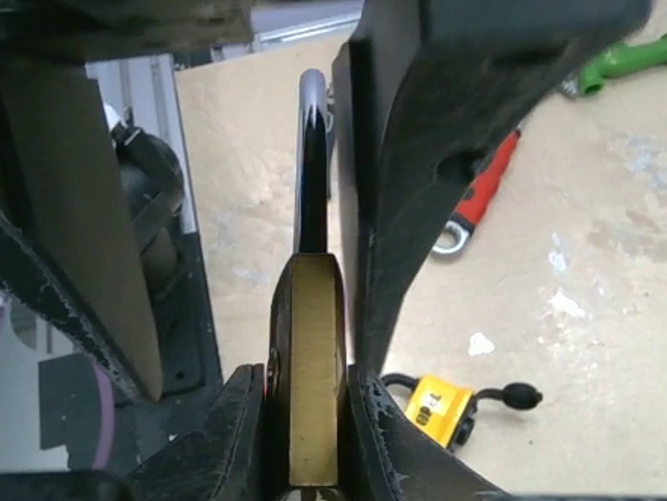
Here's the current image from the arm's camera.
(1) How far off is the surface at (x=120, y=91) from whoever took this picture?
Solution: 60.5cm
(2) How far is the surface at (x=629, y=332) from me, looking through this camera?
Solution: 45.5cm
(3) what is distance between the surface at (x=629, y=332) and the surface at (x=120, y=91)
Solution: 47.4cm
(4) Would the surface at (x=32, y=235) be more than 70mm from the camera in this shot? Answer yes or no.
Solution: Yes
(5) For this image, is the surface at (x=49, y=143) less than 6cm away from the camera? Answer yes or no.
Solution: No
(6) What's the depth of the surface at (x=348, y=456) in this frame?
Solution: 10.9cm
